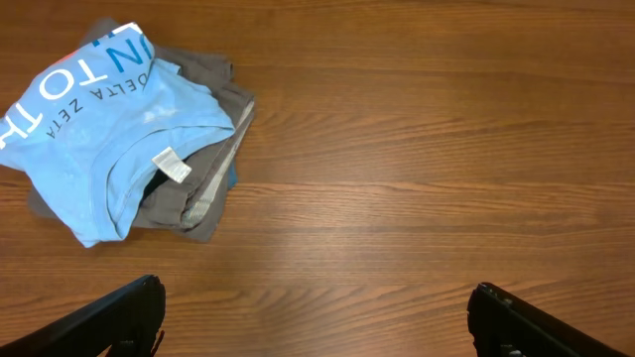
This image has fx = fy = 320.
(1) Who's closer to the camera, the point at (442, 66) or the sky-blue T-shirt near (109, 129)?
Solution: The nearer one is the sky-blue T-shirt near (109, 129).
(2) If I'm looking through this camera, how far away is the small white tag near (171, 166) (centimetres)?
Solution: Roughly 41.2 cm.
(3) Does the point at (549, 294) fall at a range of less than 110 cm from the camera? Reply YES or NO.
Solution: YES
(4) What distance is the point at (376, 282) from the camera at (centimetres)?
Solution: That's 49.5 cm.
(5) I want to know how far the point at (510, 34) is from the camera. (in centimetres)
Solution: 64.0 cm.
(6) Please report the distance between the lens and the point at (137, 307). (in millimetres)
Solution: Roughly 82 mm from the viewpoint.
